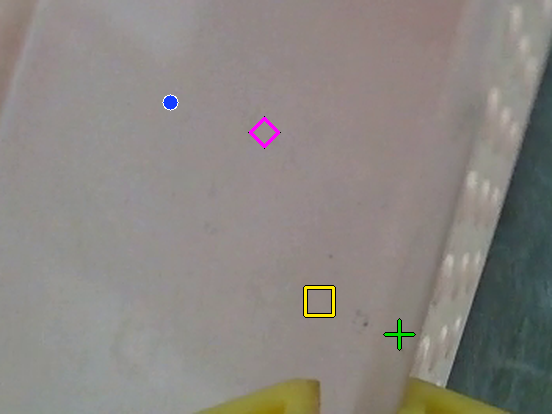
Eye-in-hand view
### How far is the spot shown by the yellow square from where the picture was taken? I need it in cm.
Roughly 17.7 cm

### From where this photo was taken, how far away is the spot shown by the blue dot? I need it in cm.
Roughly 20.9 cm

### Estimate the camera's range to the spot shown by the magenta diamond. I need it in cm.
Roughly 19.0 cm

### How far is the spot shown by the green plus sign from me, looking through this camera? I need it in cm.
Roughly 8.2 cm

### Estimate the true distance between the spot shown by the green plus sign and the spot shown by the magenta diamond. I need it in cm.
Roughly 11.7 cm

